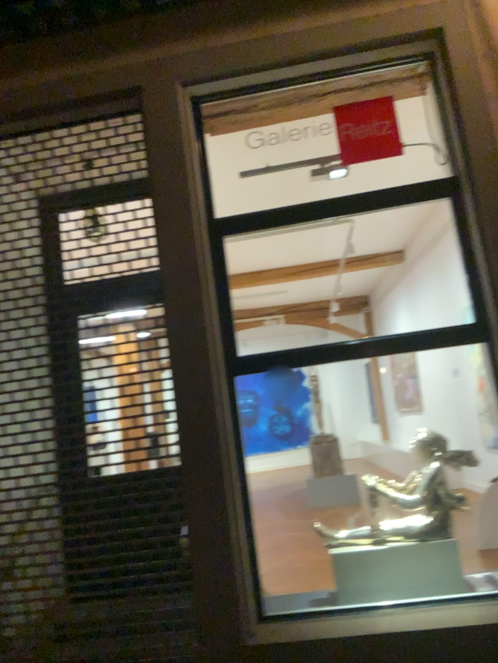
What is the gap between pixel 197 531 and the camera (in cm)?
287

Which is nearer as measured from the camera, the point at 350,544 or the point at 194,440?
the point at 194,440

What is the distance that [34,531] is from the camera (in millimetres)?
3277

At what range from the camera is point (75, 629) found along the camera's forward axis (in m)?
3.17

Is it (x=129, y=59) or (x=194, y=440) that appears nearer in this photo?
(x=194, y=440)

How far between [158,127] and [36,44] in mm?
962

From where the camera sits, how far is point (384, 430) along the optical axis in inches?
120

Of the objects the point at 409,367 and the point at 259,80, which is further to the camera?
the point at 259,80

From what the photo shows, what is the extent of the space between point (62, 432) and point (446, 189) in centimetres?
259

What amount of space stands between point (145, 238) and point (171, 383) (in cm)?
86

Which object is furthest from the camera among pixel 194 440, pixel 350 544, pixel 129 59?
pixel 129 59

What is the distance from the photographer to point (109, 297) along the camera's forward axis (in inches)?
130

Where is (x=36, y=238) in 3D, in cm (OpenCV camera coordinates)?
(-130, -53, 343)

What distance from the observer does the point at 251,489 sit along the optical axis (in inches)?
120

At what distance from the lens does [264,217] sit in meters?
3.29

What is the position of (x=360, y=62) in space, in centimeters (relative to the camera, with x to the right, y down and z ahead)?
(65, -152, 323)

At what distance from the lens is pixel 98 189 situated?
3391 millimetres

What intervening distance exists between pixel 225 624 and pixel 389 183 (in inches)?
101

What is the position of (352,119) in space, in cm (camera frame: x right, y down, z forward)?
(63, -123, 335)

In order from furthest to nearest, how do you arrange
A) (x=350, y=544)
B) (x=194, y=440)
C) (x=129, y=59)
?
(x=129, y=59), (x=350, y=544), (x=194, y=440)

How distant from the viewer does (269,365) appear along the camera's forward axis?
3.13m

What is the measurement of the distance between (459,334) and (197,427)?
1.51 metres

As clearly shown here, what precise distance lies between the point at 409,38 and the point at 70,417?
292cm
